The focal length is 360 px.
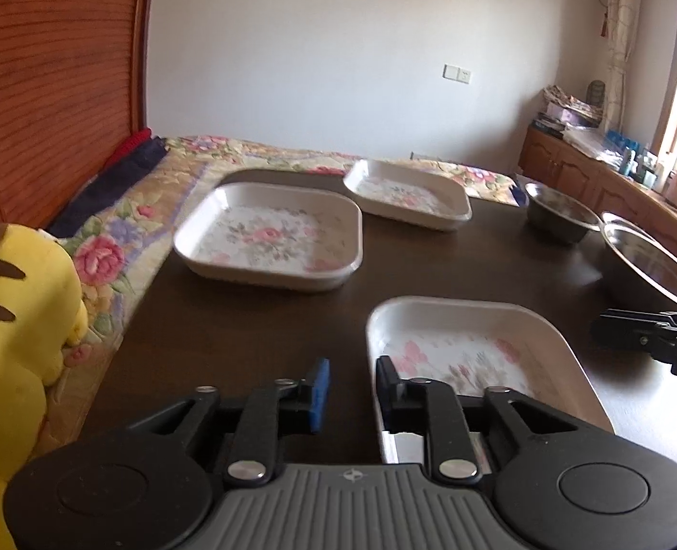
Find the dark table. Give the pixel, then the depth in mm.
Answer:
[255, 324], 226 mm

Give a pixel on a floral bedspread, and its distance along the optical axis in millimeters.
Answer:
(126, 238), 640 millimeters

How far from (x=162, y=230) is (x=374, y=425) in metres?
0.70

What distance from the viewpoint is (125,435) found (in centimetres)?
6.5

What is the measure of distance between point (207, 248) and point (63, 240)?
1.669 feet

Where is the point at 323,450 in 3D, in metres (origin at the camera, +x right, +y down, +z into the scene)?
(-0.008, 0.084, 0.160)

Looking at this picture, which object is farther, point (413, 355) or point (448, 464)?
point (413, 355)

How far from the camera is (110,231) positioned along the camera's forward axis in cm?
62.2

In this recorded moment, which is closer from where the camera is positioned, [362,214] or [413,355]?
[413,355]

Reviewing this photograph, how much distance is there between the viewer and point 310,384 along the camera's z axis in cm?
10.2

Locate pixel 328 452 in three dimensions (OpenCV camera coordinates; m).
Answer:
(-0.006, 0.085, 0.159)

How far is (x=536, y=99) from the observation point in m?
1.85

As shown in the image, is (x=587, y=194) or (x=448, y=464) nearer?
(x=448, y=464)

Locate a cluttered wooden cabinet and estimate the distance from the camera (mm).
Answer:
(639, 180), 1266 mm

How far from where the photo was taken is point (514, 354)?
21.0 cm

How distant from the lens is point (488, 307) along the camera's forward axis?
0.711 ft

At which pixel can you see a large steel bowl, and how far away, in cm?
[654,262], 32.7 cm

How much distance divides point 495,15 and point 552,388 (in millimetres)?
2235

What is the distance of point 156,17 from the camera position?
1.45m

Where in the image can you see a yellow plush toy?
(16, 324)

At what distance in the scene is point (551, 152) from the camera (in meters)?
1.75

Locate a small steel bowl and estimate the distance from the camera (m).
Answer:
(560, 219), 0.373 m

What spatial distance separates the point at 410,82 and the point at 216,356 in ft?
6.70
